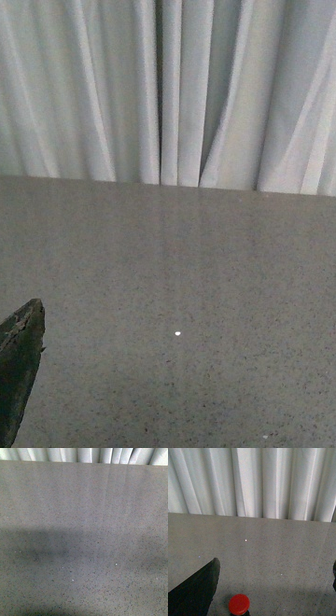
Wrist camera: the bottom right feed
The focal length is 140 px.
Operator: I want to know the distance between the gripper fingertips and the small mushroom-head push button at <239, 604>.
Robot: 18.2 centimetres
